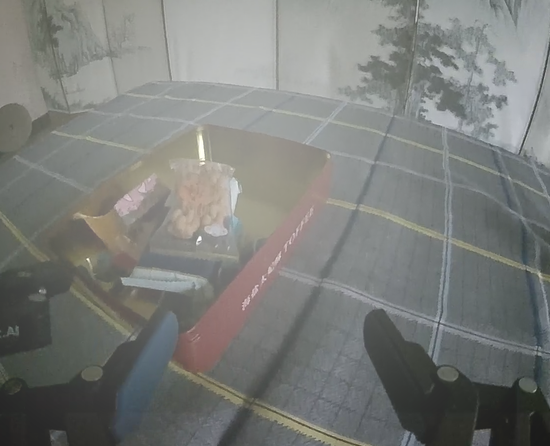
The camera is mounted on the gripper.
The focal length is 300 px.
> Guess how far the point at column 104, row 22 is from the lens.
roughly 47.1in
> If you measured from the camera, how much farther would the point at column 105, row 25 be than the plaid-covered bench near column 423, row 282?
roughly 38.2in
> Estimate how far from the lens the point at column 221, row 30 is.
roughly 40.9in
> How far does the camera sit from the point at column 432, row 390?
roughly 2.6in
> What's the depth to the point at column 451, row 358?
roughly 7.3in
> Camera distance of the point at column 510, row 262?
roughly 10.0in
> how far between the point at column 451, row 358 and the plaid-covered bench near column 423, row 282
roughly 3.0in
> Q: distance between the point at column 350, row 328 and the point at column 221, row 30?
roughly 48.1in
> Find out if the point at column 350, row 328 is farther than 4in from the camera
yes
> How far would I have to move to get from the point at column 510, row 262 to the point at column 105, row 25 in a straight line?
roughly 74.6in
